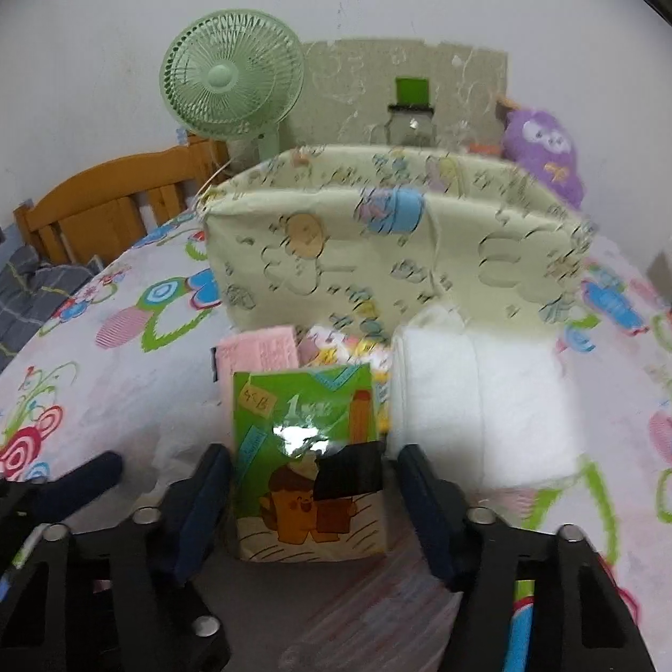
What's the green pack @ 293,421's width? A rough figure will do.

5 cm

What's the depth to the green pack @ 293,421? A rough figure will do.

11 cm

